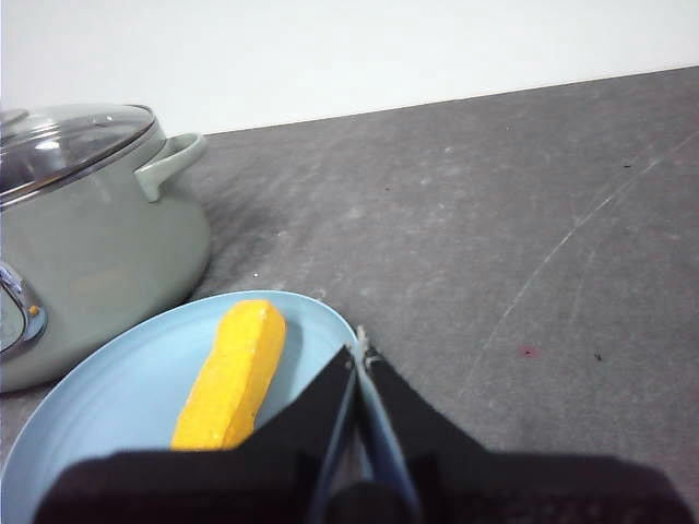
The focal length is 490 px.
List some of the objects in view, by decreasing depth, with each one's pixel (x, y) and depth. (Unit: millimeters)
1. grey pot: [104, 231], 321 mm
2. light blue plate: [131, 393], 319 mm
3. yellow block: [229, 389], 259 mm

